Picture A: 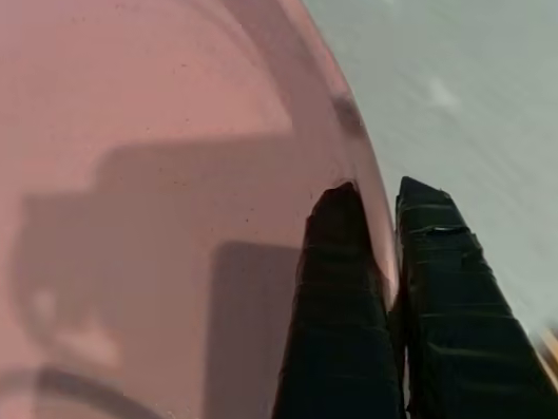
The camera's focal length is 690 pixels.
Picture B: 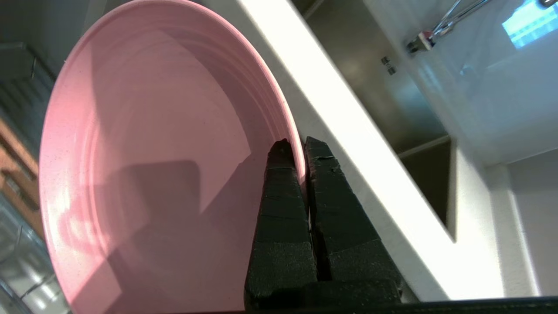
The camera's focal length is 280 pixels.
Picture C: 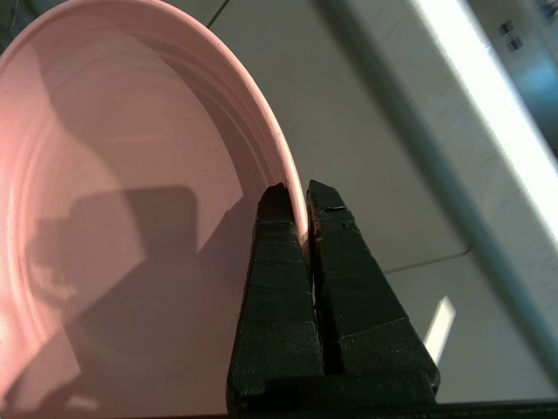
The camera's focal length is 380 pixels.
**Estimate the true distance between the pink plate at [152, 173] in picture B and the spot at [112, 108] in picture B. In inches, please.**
2.1 inches

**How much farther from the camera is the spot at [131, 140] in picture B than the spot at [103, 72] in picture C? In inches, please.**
1.4 inches

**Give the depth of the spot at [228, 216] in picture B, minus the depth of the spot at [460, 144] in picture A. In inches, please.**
-2.6 inches

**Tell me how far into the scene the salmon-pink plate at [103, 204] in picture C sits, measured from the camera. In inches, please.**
7.5 inches

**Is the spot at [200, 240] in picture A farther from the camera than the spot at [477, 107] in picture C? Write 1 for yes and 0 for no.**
0

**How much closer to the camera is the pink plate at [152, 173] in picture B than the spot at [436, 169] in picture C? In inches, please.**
4.4 inches

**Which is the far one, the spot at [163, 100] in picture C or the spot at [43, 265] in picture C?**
the spot at [43, 265] in picture C

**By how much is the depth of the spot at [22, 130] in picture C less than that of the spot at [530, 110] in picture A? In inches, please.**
2.4 inches

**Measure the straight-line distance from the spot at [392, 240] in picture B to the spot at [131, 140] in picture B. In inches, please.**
12.3 inches

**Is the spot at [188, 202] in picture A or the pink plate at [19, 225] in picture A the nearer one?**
the spot at [188, 202] in picture A

